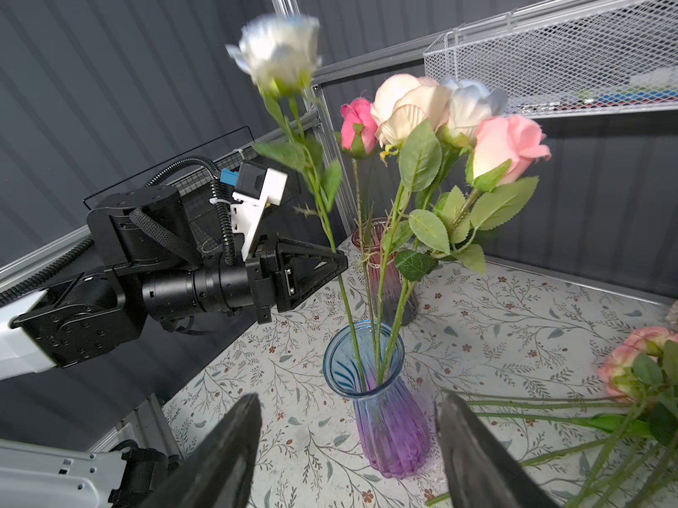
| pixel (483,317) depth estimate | 22.8 in. |
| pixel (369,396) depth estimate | 12.0 in. |
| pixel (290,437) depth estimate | 20.7 in. |
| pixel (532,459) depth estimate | 15.2 in. |
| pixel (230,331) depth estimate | 32.6 in. |
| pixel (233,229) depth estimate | 10.7 in. |
